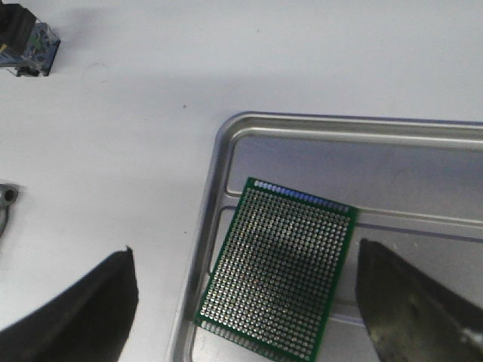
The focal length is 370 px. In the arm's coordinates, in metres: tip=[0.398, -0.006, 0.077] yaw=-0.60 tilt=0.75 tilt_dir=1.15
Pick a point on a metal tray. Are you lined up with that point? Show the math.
Metal tray: at (411, 173)
Going straight down, the gripper lands at: (274, 290)
Error right in the picture ≈ 0.073 m
Error up in the picture ≈ 0.055 m
Picture right, in the arm's axes = (cos(yaw), sin(yaw)) = (cos(-0.60), sin(-0.60)) = (0.825, -0.565)
Picture up, in the arm's axes = (-sin(yaw), cos(yaw)) = (0.565, 0.825)
Move = error right × picture right + error up × picture up = 0.073 × (0.825, -0.565) + 0.055 × (0.565, 0.825) = (0.091, 0.004) m
Goal = tip + move = (0.398, -0.006) + (0.091, 0.004) = (0.489, -0.002) m
Distance to move = √(0.091² + 0.004²) = 0.091 m
Lined up (within 0.02 m)? 0.091 ≥ 0.02, so no
